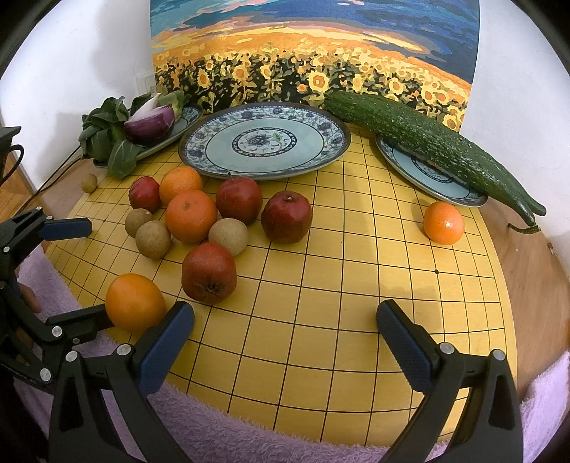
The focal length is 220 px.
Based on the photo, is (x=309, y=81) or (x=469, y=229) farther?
(x=309, y=81)

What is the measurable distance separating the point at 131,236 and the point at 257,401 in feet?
0.457

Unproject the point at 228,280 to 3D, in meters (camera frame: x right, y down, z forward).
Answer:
(-0.028, 0.021, 0.104)

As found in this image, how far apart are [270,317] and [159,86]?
0.396 m

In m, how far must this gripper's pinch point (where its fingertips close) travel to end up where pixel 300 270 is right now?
0.019

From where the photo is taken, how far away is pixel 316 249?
138 mm

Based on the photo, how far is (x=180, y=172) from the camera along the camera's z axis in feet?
0.465

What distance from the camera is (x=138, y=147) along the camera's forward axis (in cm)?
18.4

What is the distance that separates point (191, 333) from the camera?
0.105m

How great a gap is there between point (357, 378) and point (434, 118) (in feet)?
1.050

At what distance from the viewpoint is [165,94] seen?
0.271 m

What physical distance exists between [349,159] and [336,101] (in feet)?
0.236

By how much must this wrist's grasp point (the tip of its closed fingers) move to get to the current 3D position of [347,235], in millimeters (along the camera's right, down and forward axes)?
(41, -39, 16)

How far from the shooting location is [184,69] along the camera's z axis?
0.237m

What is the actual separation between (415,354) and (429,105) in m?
0.305

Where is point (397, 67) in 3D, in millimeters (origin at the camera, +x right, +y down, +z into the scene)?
(141, -218, 187)

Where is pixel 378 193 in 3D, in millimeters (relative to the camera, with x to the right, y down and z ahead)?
(78, -38, 172)

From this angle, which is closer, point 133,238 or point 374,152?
point 133,238

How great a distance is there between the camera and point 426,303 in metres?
0.112

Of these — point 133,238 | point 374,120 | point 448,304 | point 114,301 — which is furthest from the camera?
point 374,120

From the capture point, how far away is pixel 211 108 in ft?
0.939

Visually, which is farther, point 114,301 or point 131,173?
point 131,173

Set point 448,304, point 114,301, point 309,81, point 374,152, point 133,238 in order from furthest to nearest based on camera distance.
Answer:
point 309,81 > point 374,152 > point 133,238 > point 448,304 > point 114,301

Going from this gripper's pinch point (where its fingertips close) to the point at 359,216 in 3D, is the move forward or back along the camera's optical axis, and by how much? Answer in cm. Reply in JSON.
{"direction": "forward", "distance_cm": 2.7}

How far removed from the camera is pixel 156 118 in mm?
180

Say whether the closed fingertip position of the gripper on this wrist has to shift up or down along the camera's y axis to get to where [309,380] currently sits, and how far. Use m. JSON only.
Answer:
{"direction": "down", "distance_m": 0.034}

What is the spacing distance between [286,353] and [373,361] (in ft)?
0.152
